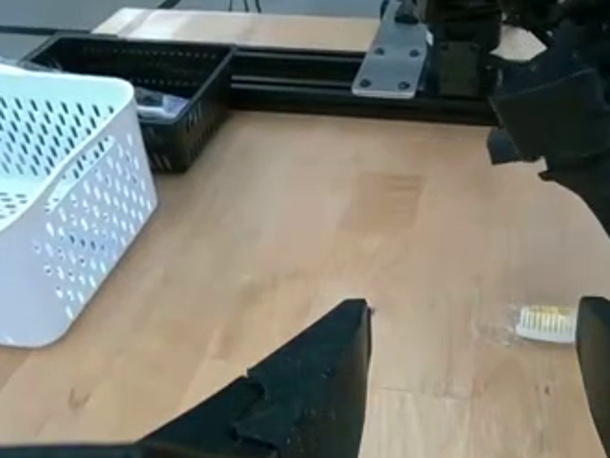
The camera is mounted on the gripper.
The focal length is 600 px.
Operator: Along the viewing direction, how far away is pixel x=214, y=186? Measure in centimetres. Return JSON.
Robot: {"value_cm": 42.9}
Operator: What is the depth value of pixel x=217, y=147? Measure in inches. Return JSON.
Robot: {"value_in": 18.2}
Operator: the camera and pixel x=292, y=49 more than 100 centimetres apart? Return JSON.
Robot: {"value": false}
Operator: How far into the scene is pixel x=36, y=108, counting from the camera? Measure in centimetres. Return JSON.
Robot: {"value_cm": 41.0}
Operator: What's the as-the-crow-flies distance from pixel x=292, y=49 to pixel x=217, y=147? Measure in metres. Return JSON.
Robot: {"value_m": 0.123}
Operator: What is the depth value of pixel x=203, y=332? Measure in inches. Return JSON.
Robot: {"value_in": 13.3}
